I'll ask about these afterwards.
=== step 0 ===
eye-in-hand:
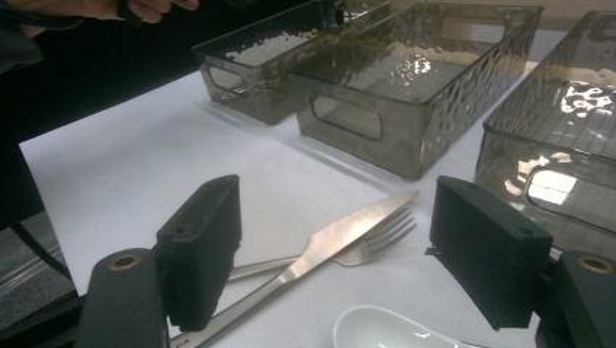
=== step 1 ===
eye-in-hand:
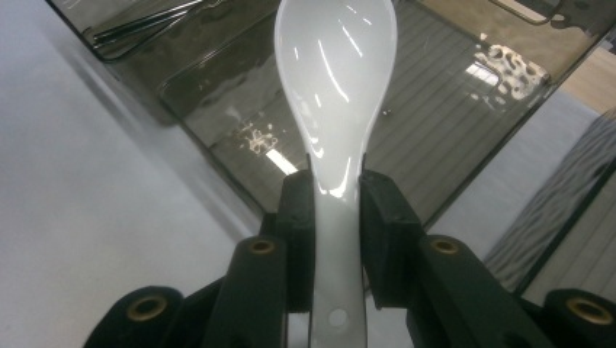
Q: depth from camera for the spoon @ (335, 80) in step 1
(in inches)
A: 3
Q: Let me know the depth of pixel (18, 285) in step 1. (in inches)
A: 8
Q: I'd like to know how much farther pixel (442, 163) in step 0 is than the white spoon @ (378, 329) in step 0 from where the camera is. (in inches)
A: 4
